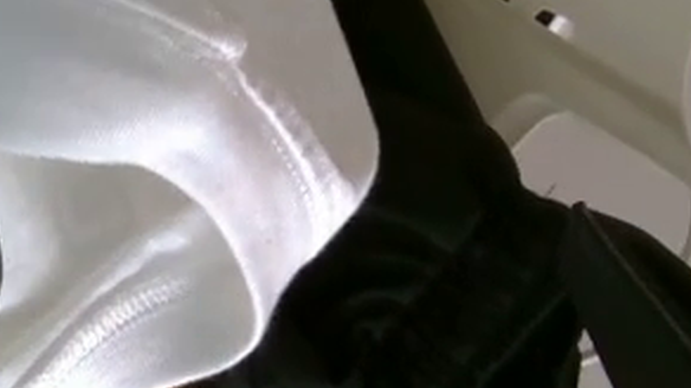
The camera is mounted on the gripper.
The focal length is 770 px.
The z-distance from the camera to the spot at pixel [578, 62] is 45.3 centimetres.
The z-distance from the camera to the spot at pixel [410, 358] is 29.5 centimetres.
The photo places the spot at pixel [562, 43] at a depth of 45.6 centimetres.
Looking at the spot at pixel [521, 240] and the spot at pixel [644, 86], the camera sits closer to the spot at pixel [521, 240].
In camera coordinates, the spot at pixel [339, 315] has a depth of 29.5 centimetres.
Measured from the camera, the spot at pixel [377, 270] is 29.4 centimetres away.
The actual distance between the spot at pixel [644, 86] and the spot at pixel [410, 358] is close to 22.6 centimetres.
